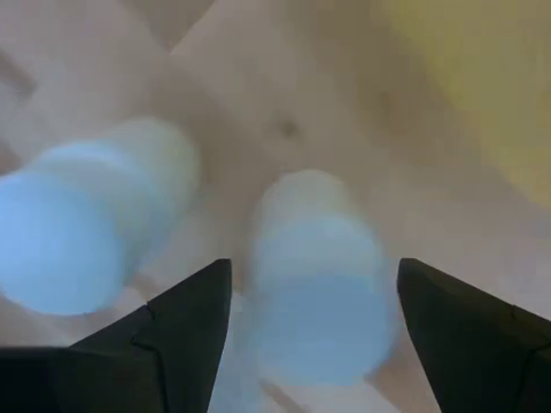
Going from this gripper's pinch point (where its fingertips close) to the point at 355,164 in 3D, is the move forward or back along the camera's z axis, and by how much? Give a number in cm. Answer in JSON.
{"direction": "forward", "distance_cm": 3.5}

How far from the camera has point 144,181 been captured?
99mm

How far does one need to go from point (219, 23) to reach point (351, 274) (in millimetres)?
96

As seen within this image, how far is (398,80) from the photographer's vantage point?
13.2cm

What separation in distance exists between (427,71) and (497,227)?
7.0cm

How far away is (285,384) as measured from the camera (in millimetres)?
186

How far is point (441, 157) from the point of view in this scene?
0.142 meters

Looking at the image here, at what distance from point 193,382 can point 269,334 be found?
0.077ft

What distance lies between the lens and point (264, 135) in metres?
0.142

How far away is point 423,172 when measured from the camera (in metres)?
0.144

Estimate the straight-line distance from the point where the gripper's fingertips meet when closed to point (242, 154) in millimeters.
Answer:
59

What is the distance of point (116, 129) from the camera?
13.4 cm

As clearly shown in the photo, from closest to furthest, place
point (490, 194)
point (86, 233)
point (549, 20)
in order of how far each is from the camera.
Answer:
1. point (86, 233)
2. point (549, 20)
3. point (490, 194)

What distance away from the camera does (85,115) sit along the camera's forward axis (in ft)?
0.465

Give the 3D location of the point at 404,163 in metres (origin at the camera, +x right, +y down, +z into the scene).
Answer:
(0.050, -0.016, 0.143)

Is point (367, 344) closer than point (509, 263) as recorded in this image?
Yes

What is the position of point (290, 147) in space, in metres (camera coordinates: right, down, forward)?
(0.006, -0.022, 0.143)

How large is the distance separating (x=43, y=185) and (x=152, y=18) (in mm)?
78

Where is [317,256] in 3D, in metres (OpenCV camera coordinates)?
(0.010, 0.012, 0.090)

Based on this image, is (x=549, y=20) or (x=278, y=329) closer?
(x=278, y=329)

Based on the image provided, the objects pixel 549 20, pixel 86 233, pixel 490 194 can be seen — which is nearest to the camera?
pixel 86 233

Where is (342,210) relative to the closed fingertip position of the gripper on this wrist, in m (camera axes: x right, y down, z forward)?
(0.008, -0.018, 0.003)

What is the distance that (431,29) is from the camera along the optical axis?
0.126 metres

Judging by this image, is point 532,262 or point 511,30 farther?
point 532,262

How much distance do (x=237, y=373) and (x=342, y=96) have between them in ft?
0.455

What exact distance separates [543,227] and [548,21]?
3.07 inches

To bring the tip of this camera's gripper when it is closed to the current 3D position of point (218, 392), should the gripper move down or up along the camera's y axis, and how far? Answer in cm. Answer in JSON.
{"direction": "down", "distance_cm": 7.6}
